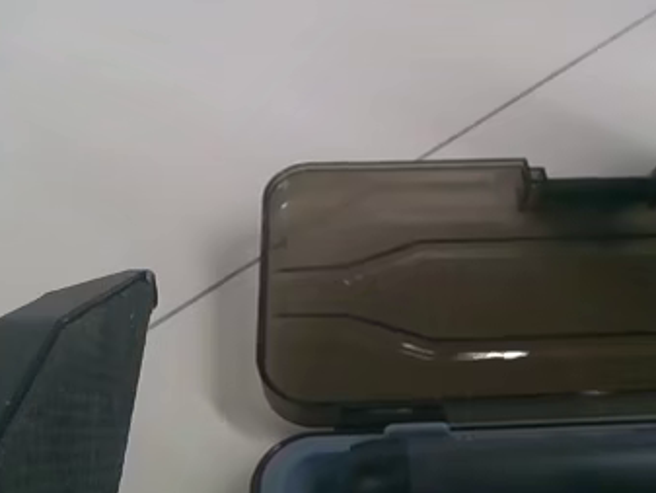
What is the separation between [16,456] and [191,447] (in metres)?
0.135

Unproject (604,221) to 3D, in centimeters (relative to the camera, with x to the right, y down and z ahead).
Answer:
(8.6, -0.8, 23.5)

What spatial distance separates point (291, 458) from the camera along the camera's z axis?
0.177m

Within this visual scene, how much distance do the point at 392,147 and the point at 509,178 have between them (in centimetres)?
6.3

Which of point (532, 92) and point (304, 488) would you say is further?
point (532, 92)

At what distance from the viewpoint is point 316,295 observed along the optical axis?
8.55 inches

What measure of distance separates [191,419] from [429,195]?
0.320ft

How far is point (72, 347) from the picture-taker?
7.6 cm

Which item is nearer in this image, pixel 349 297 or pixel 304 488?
pixel 304 488

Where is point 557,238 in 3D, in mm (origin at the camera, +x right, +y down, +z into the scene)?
(69, -2, 231)

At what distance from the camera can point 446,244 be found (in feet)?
0.749

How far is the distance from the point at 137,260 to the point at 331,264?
66mm

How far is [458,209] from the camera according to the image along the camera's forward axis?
235 mm

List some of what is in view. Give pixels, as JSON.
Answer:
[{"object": "lid", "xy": [583, 283]}]

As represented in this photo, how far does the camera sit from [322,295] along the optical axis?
8.54 inches

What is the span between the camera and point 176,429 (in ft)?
0.652

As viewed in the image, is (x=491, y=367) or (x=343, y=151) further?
(x=343, y=151)

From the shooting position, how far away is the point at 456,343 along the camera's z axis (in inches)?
8.18
